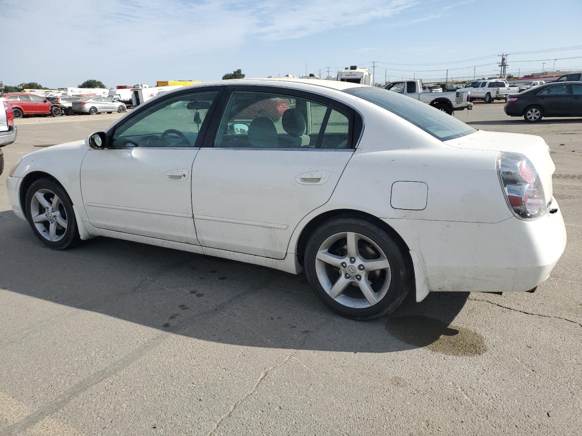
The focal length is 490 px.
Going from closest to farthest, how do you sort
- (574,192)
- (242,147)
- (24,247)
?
(242,147)
(24,247)
(574,192)

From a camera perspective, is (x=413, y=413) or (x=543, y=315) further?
(x=543, y=315)

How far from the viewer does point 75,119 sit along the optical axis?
30.3m

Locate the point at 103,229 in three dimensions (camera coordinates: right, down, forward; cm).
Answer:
(-172, 10, 450)

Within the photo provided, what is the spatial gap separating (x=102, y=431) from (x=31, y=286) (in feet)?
7.13

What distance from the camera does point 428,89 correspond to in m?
29.5

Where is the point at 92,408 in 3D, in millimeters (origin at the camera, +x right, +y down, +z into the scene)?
(-1016, 976, 2523)

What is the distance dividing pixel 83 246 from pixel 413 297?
3320 millimetres

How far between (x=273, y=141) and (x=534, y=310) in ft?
7.28

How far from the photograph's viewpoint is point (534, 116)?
1791cm

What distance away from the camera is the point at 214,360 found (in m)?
2.94

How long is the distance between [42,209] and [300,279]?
9.26ft

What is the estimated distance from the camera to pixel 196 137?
391 centimetres

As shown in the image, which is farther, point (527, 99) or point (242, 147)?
point (527, 99)

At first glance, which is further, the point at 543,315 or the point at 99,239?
the point at 99,239

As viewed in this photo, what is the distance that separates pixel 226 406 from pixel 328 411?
0.52 m

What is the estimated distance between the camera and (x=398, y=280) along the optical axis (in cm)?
316

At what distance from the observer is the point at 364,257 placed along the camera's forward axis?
335cm

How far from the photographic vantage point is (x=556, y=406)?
7.97 feet

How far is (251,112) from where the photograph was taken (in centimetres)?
378

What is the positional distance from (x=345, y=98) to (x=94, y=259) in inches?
113

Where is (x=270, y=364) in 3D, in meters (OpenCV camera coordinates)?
(-0.12, 0.86, 2.89)

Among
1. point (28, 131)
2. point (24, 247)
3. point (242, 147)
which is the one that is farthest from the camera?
point (28, 131)
